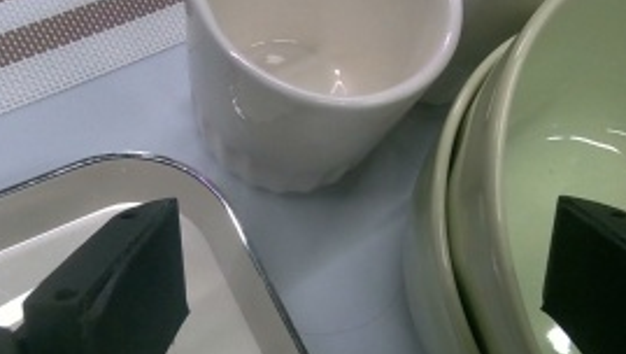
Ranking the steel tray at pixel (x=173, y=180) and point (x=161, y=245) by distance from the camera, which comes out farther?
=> steel tray at pixel (x=173, y=180)
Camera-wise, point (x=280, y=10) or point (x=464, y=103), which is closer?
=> point (x=464, y=103)
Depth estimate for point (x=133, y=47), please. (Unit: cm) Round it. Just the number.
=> 17
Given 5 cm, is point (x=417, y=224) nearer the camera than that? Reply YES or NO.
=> NO
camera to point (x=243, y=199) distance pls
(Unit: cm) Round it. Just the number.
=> 16
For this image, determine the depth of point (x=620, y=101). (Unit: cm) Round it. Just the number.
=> 14
